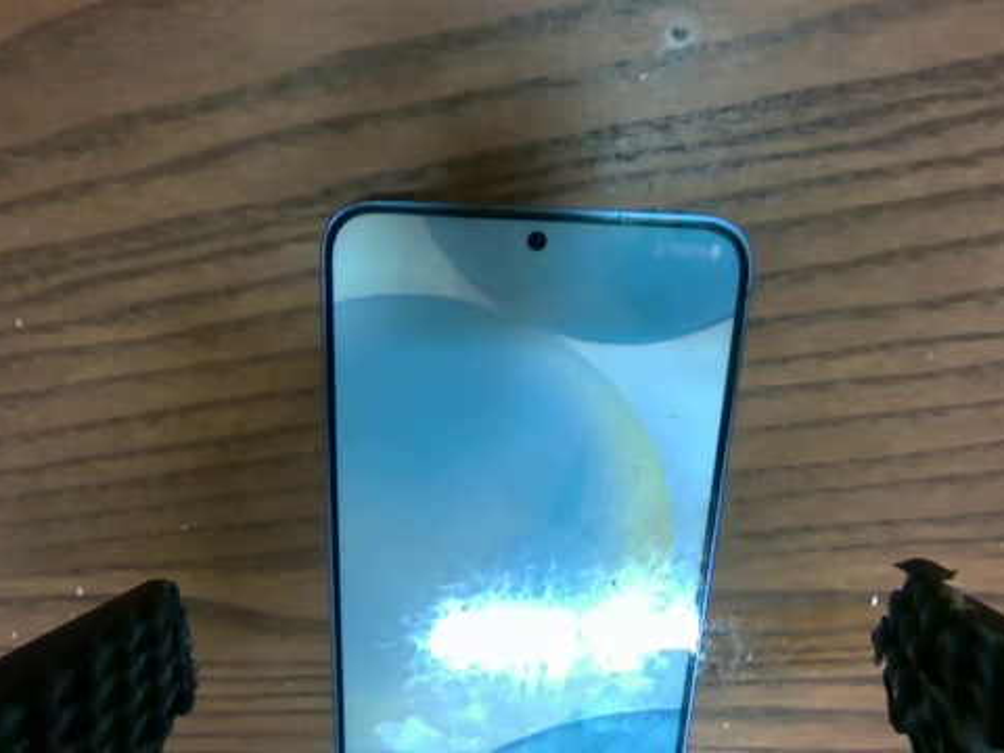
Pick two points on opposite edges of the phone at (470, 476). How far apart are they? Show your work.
True size ≈ 7.6 cm
Edge pixels: (329, 476), (724, 476)
Apparent size = 724 - 329 = 395 px
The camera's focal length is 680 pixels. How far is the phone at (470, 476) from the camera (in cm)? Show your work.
Depth = focal length · true size / apparent size = 680 · 7.6 / 395 = 13.1 cm
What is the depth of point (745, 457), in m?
0.137
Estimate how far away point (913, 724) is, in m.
0.088
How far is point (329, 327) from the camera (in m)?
0.123
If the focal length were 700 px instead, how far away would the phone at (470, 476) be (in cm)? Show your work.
Depth = focal length · true size / apparent size = 700 · 7.6 / 395 = 13.5 cm
